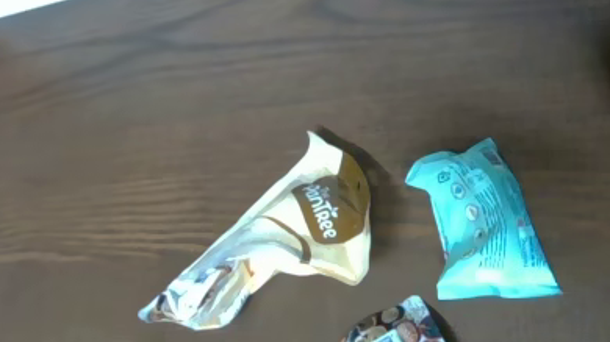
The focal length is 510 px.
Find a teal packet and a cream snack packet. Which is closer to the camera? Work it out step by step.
Teal packet: pixel (495, 258), depth ≈ 33.5 cm
Cream snack packet: pixel (301, 235), depth ≈ 37.8 cm
Compare the depths: 33.5 < 37.8
Closer: teal packet
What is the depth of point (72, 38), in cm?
62.8
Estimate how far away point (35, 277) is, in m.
0.523
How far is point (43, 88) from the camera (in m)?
0.617
